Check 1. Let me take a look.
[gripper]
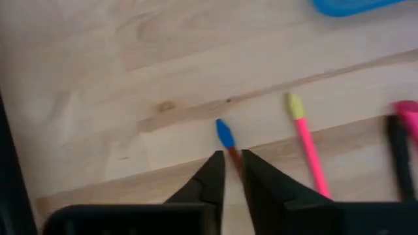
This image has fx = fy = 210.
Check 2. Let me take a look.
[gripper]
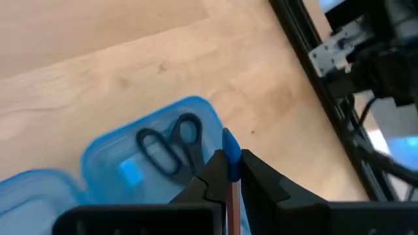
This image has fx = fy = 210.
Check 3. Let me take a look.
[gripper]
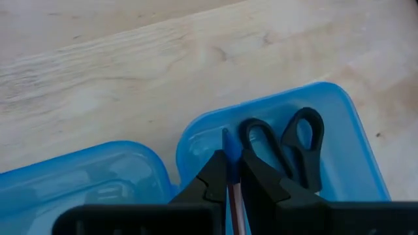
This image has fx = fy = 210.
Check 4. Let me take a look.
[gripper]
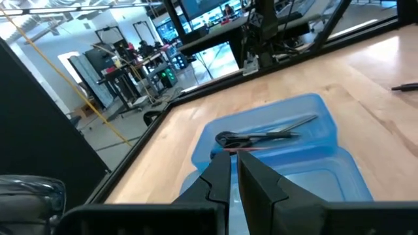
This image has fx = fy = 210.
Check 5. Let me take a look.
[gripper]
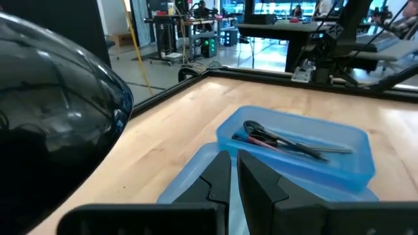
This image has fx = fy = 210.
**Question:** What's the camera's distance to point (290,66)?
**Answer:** About 41.1 inches.

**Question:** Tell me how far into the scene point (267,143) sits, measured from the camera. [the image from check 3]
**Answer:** About 7.6 inches.

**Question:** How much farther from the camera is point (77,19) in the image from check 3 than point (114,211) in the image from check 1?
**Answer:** 5.6 inches.

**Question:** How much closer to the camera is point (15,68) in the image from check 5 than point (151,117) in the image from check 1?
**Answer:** 5.1 inches.

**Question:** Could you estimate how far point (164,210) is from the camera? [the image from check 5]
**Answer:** About 1.4 inches.

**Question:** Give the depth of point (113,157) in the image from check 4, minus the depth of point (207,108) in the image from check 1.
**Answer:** 101.5 inches.

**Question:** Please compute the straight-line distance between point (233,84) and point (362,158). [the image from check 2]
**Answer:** About 15.2 inches.

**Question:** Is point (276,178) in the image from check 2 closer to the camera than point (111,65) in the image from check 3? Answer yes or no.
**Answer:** Yes.

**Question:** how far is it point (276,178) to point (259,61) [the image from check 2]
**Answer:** About 15.9 inches.

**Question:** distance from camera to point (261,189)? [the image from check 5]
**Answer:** About 2.7 inches.

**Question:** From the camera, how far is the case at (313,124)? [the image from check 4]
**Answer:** About 13.8 inches.

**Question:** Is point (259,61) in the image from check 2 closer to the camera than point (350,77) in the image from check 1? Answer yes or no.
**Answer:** No.

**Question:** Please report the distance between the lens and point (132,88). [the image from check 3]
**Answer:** About 7.2 inches.

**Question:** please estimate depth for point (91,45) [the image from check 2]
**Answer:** About 10.3 inches.

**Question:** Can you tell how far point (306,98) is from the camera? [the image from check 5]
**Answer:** About 22.5 inches.

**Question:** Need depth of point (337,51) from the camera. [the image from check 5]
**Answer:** About 22.3 inches.

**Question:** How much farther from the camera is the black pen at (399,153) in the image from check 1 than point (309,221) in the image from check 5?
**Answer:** 5.3 inches.

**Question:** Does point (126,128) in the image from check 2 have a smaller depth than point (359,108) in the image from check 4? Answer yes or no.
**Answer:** Yes.

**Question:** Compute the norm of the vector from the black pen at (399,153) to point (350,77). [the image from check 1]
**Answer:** About 2.9 inches.

